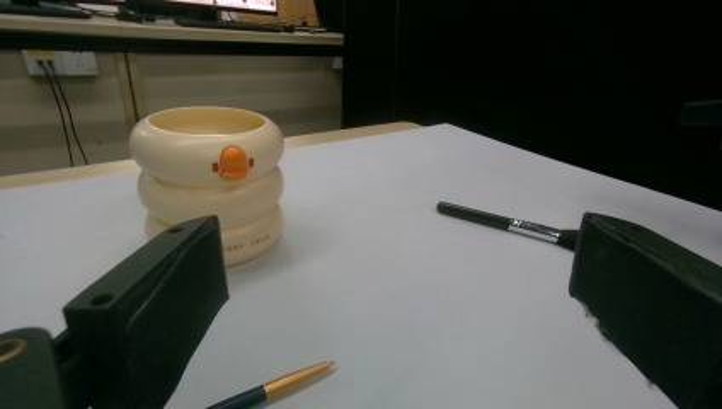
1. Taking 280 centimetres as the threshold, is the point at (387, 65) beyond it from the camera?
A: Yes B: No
B: No
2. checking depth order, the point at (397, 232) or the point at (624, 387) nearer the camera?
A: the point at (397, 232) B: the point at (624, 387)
B: the point at (624, 387)
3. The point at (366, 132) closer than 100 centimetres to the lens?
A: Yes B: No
A: Yes
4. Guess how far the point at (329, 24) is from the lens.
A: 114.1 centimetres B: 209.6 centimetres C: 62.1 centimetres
B: 209.6 centimetres
